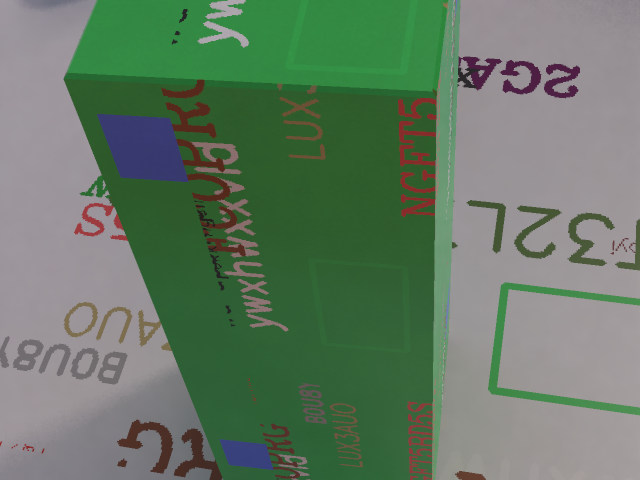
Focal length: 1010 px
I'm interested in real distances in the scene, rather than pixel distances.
- I want to know how far pixel (355, 464) is from pixel (232, 289). Reply in plain English.
- That's roughly 0.095 meters.
- What's the camera's distance to pixel (332, 301)? Reply in plain English.
- 0.232 meters or so.
- depth from camera for pixel (355, 464)
Reply in plain English.
- That's 0.304 meters.
- What's the camera's distance to pixel (186, 407)? Reply in plain English.
- It's about 0.366 meters away.
- Is pixel (151, 467) or is pixel (382, 322) the farther one from the camera? Reply in plain English.
- Pixel (151, 467).
- Where along the depth axis is pixel (378, 406), counting from the camera? Reply in plain English.
- Estimated at 0.271 meters.
- Work out how far pixel (186, 407) is from pixel (151, 467). Reply in plain English.
- That's roughly 0.025 meters.
